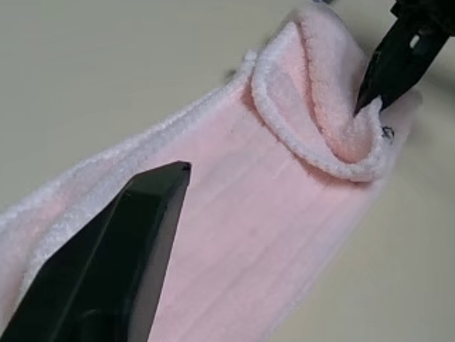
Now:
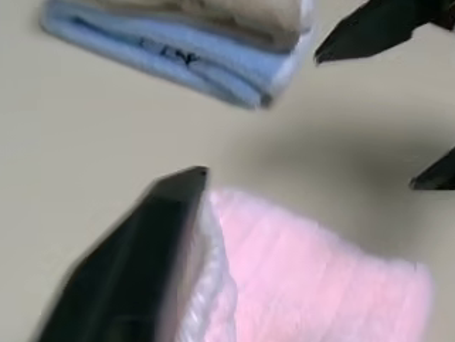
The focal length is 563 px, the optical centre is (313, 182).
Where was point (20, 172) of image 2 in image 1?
out of view
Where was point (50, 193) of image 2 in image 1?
[182, 5]
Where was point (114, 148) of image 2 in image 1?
out of view
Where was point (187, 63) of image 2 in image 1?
out of view
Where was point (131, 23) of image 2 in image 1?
out of view
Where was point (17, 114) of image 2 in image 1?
out of view
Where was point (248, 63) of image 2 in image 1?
out of view
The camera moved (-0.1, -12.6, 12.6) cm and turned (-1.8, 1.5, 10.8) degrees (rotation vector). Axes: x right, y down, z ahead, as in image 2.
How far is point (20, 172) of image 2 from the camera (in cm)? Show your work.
Same point in image 1: out of view, so can't triangulate
Depth ≈ 27.8 cm
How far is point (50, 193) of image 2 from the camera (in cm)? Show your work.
Same point in image 1: (182, 5)
Lens distortion: small
Without the rotation = (182, 5) rotated by (1.8, -1.5, -10.8) degrees = (132, 14)
Parallax in y = 14 - 193 = -179 px
Pixels from centre = 14 - 182 = -168 px
Depth = (focal length * move down - pixels from centre * move ahead) / parallax = (563 * (-12.6) - (-168) * 12.6) / (-179) = (-7093.8 - (-2116.8)) / (-179) = -4977 / (-179) = 27.8 cm
